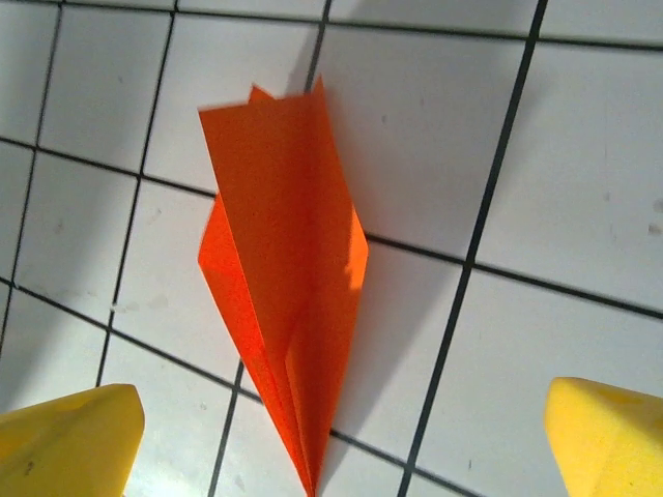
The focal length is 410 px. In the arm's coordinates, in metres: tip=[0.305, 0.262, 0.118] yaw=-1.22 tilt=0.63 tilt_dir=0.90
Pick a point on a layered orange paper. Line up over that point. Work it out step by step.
Layered orange paper: at (284, 251)
Spot straight below the gripper: (419, 338)
Offset right in the image ≈ -0.054 m
Offset up in the image ≈ 0.041 m
Image right, in the arm's axes = (cos(yaw), sin(yaw)) = (cos(-1.22), sin(-1.22)) = (0.344, -0.939)
Image up, in the arm's axes = (-sin(yaw), cos(yaw)) = (0.939, 0.344)
Move = offset right * image right + offset up * image up = -0.054 * (0.344, -0.939) + 0.041 * (0.939, 0.344) = (0.020, 0.065) m
Target = tip + move = (0.305, 0.262) + (0.020, 0.065) = (0.325, 0.327) m
Length of the move = sqrt(0.020^2 + 0.065^2) = 0.068 m
Lined up before moving (within 0.02 m)? 0.068 >= 0.02, so no
